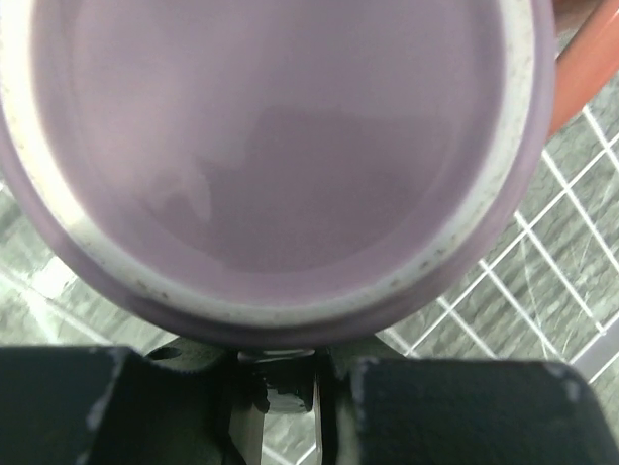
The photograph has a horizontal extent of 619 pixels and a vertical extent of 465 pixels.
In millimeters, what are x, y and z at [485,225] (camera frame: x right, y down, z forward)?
(30, -1, 68)

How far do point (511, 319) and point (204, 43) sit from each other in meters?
0.252

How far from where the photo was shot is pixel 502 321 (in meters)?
0.250

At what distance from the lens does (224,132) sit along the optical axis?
0.221 feet

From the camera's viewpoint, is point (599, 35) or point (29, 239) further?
point (29, 239)

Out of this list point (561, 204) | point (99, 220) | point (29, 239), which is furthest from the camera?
point (561, 204)

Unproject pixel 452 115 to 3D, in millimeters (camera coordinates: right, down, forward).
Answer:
(25, -20, 68)

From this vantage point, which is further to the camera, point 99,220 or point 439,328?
point 439,328

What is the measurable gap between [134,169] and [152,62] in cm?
1.8

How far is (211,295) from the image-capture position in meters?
0.066

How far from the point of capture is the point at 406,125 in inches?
2.69

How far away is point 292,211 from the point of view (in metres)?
0.069

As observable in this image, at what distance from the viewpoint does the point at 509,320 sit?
9.89 inches

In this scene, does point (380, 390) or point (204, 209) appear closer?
point (380, 390)

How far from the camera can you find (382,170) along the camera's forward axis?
0.225 feet

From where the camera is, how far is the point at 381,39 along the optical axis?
67mm

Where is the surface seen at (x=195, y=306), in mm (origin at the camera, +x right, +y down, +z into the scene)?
(-19, 12, 66)

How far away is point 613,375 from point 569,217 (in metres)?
0.138

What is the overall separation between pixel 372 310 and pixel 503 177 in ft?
0.106

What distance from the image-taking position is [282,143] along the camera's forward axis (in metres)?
0.068

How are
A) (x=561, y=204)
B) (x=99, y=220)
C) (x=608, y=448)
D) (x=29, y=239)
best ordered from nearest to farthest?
(x=608, y=448)
(x=99, y=220)
(x=29, y=239)
(x=561, y=204)

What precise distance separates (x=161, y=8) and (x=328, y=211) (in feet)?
0.144
